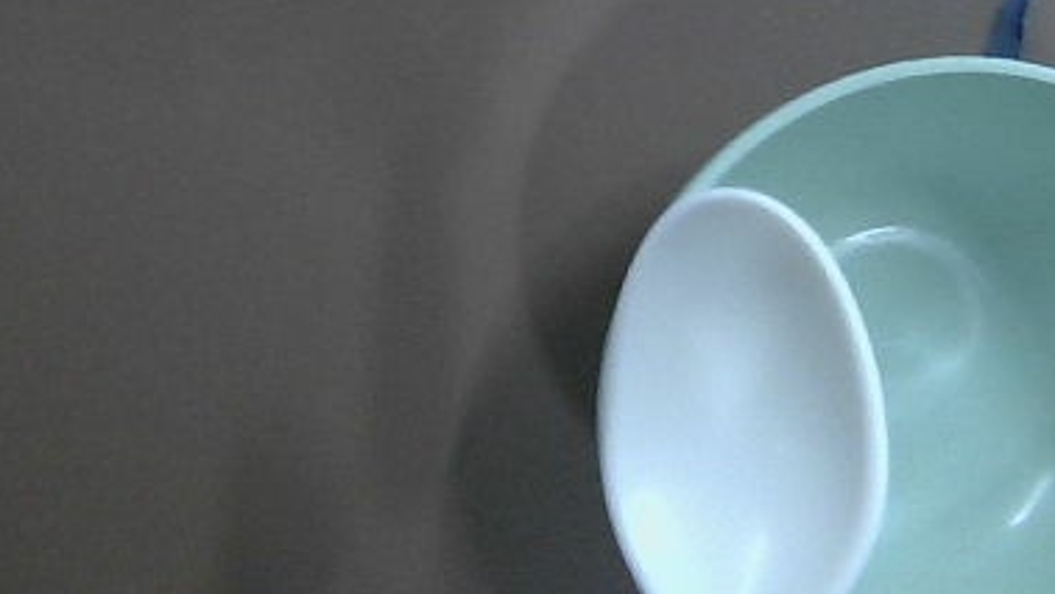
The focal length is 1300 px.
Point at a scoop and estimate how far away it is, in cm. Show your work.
Pixel: (741, 422)
Opposite edges: (604, 479), (886, 479)
Size in the image = 886 - 604 = 282 px
Real size ≈ 4.2 cm
Depth = focal length × real size / size in the image = 1300 × 4.2 / 282 = 19.4 cm
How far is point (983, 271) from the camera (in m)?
0.30
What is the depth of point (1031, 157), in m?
0.27
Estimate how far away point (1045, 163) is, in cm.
27.4
